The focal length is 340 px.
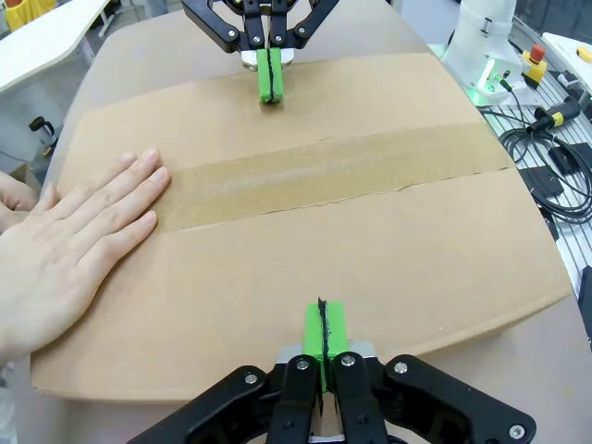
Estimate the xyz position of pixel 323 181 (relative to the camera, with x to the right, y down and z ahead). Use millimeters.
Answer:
(18, -27, 207)

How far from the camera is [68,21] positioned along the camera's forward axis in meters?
0.721

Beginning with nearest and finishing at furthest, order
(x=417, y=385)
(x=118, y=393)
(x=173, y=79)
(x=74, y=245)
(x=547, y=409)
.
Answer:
(x=417, y=385), (x=118, y=393), (x=74, y=245), (x=547, y=409), (x=173, y=79)

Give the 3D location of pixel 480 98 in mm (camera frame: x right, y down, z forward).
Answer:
(394, -268, 598)

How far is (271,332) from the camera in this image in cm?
15.8

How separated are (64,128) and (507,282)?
0.578m

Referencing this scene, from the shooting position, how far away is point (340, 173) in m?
0.209

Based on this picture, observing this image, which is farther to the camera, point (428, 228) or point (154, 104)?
point (154, 104)

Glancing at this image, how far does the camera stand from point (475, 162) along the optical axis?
0.687ft

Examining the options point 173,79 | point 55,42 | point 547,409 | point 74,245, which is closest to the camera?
point 74,245

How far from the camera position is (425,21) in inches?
62.21

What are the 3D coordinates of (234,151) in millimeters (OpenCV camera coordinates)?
(-41, -51, 224)

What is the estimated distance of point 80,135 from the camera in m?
0.250

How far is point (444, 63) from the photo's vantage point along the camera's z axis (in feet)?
2.075

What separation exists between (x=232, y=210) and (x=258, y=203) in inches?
0.64

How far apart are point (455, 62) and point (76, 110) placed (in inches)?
28.89

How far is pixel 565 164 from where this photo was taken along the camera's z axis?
19.71 inches

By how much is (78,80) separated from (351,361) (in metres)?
2.973

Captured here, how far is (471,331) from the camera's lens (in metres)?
0.156

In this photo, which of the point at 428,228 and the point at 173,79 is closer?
the point at 428,228

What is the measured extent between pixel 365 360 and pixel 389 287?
0.069 metres

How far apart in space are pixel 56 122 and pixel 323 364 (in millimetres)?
2558

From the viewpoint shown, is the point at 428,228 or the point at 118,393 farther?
the point at 428,228
